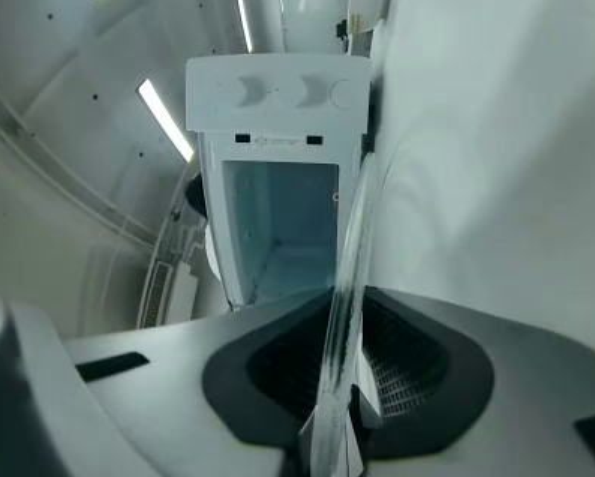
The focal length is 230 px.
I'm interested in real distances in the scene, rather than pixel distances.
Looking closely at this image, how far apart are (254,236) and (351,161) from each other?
0.32 m

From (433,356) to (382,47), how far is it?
0.32 metres

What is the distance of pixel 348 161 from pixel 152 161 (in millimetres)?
3706

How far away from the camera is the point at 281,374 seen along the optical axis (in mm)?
81

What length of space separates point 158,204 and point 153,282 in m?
1.18

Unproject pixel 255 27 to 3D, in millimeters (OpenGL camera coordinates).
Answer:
(-1191, 4342, -3633)

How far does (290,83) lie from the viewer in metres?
0.22

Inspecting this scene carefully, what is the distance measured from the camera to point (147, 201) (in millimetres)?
3126

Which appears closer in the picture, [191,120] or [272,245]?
[191,120]

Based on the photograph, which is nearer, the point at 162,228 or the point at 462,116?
the point at 462,116

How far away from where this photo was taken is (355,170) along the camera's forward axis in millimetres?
298

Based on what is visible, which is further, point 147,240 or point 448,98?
point 147,240

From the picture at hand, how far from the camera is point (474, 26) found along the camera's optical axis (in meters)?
0.05

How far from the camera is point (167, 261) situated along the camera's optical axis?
122.82 inches

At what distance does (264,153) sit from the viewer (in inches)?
12.15

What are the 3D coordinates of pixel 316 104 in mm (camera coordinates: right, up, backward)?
(17, 156, -235)

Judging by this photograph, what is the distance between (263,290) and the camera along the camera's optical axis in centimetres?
49.7
